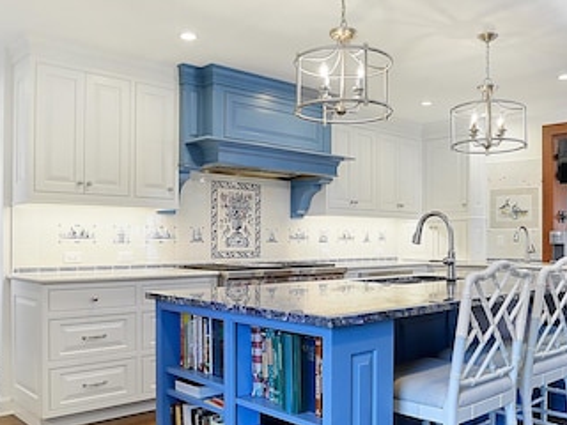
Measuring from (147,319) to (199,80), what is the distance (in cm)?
183

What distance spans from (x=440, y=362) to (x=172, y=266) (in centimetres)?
291

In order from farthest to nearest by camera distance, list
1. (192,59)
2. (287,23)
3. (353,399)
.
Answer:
(192,59) → (287,23) → (353,399)

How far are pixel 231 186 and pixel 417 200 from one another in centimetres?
230

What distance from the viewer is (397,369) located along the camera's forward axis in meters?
2.32

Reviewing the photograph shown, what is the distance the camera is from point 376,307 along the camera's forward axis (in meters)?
1.99

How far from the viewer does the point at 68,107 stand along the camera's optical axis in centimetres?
408

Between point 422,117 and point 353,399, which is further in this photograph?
point 422,117

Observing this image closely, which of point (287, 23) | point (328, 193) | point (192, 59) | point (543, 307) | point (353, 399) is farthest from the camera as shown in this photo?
point (328, 193)

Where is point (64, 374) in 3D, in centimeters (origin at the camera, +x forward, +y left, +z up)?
(360, 127, -95)

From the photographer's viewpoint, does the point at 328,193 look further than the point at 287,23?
Yes

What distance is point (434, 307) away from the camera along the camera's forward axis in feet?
6.77

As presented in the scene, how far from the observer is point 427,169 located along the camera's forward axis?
6646 millimetres

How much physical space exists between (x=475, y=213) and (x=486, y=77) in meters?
2.15

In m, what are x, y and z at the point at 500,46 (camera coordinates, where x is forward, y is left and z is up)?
(4.00, -1.44, 1.09)

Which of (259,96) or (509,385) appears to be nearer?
(509,385)

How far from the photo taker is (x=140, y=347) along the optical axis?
3903mm

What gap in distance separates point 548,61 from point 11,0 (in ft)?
11.2

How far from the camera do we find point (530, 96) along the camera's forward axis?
5374 mm

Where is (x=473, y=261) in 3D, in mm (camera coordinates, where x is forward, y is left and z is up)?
(6266, -2013, -515)

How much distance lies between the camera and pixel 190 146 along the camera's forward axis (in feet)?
15.2

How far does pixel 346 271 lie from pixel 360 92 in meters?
2.81

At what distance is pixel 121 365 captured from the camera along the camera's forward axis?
12.5ft
